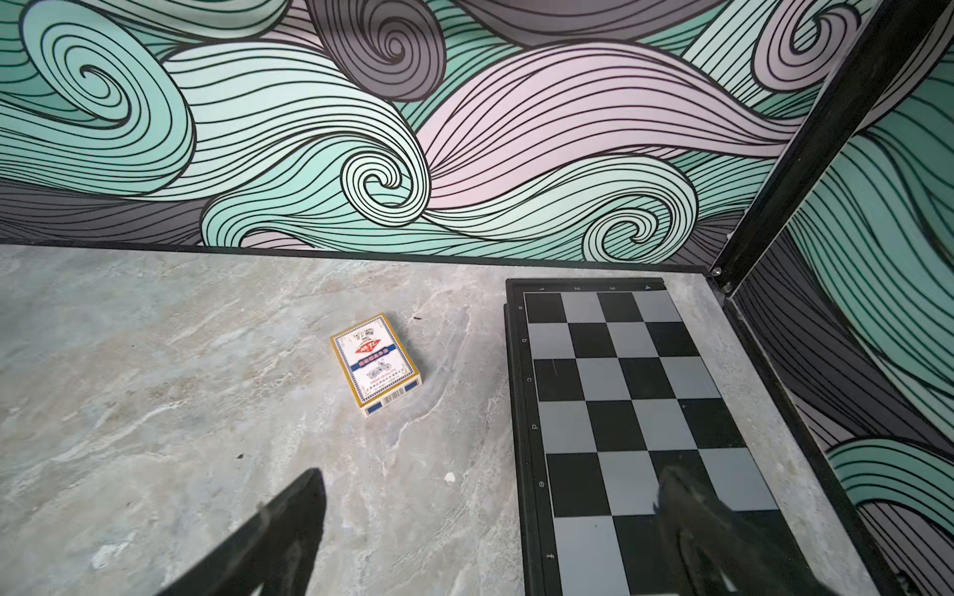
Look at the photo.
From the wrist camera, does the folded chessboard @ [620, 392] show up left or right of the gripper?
Right.
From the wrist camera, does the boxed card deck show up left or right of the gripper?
Left.
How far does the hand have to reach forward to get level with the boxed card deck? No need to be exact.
Approx. 8 inches.
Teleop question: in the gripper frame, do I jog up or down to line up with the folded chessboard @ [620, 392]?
Down.
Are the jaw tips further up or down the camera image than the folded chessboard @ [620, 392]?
Down.
